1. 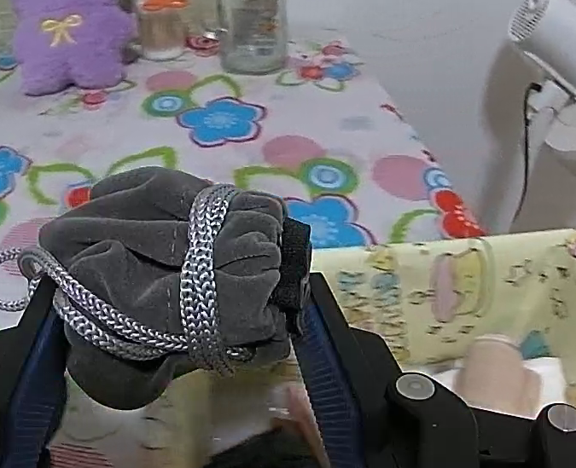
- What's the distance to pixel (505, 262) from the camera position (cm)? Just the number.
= 22.8
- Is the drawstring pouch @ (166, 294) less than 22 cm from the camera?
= Yes.
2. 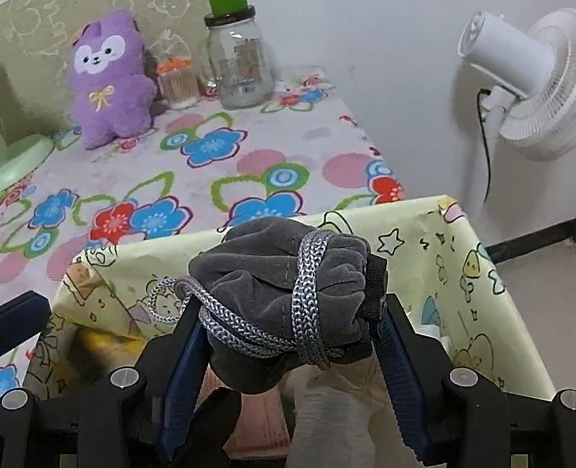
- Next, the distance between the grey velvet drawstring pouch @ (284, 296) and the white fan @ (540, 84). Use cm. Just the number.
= 62.0
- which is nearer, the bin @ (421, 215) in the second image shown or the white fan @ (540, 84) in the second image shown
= bin
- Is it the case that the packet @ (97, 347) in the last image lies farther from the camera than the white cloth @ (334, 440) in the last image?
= Yes.
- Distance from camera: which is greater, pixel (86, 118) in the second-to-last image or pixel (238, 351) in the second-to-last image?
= pixel (86, 118) in the second-to-last image
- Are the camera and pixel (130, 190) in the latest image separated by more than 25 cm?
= Yes.
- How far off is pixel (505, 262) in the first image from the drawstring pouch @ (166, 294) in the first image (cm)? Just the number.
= 17.7
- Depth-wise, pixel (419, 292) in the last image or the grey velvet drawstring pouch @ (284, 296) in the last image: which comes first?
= grey velvet drawstring pouch @ (284, 296) in the last image
